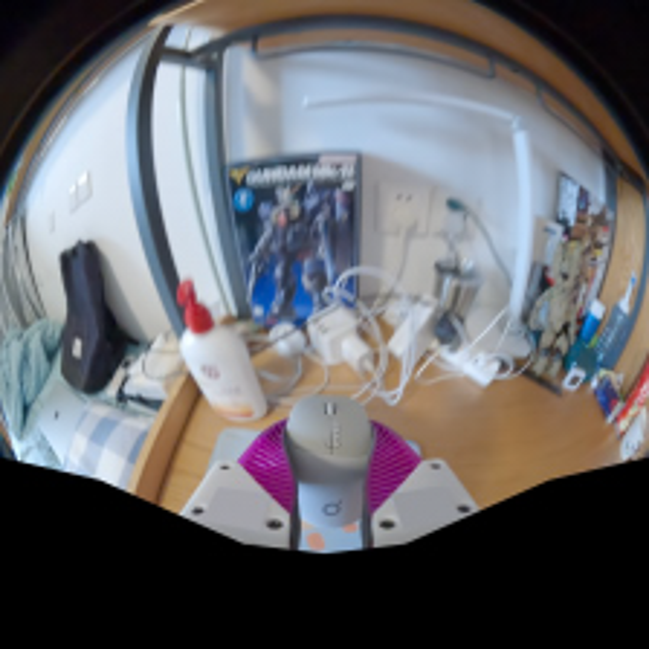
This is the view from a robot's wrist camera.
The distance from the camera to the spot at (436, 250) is 407 millimetres.
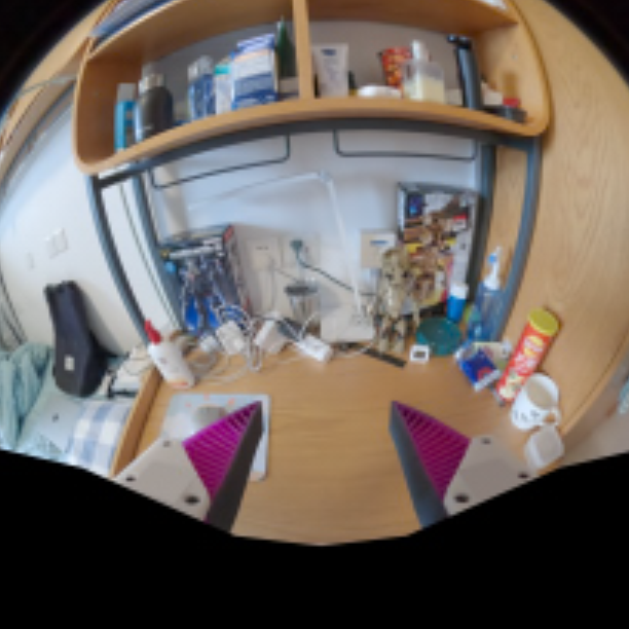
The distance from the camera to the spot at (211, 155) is 527 millimetres.
